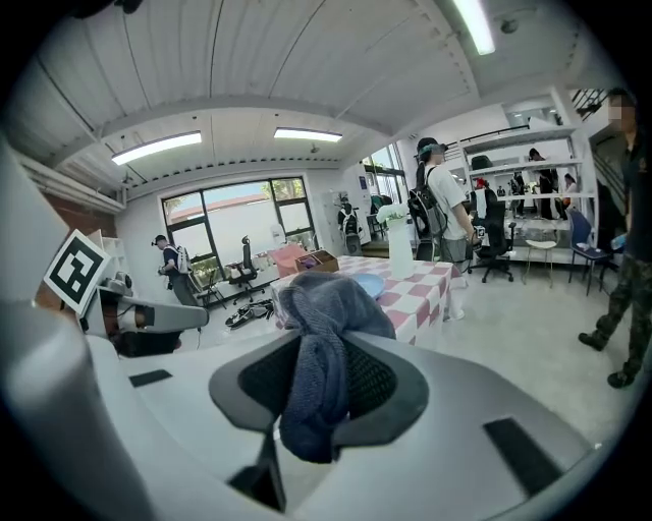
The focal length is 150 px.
If I'm looking through this camera, how far away is the point at (246,132) (feet)? Just the number. 6.4
Tell me the distance between the point at (202,170) and the point at (372,145). Report lengths in feet. Just the number. 12.6
depth check: the point at (372,145) beyond the point at (202,170)? (Y/N) Y
Say which is nearer to the lens: the point at (216,269) or the point at (453,232). point at (453,232)
How far is the point at (453,232) from the point at (359,226) (feet)? Just the number. 7.7
From this vantage point, how far off is the point at (264,265) (feet)? Just the number. 11.2
Tell me how far into the scene the point at (359,226) sits, measured from the camera. Report lengths in feet. Just the number. 10.3
